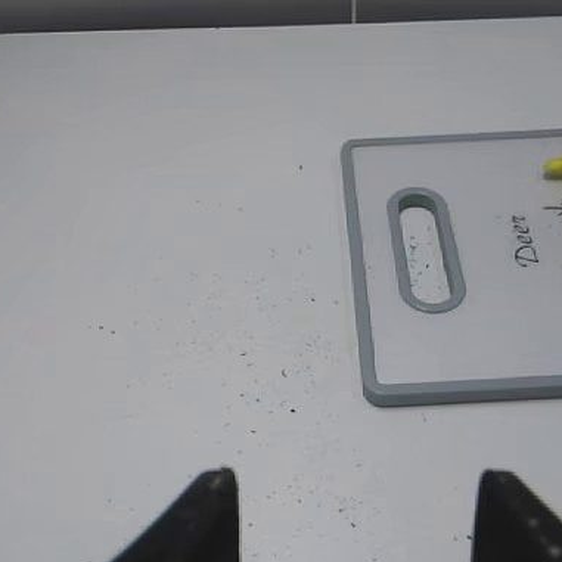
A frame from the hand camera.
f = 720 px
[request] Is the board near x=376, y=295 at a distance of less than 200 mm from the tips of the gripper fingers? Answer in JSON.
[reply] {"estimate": false}
